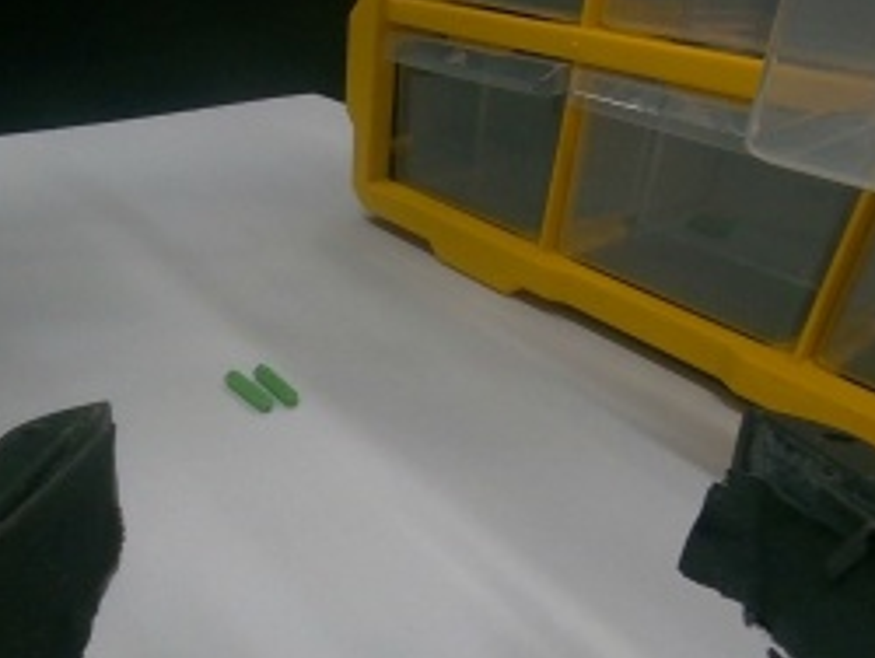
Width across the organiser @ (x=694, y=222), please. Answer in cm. 10.8
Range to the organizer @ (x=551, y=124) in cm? 33.2
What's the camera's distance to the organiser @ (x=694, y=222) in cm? 29.6
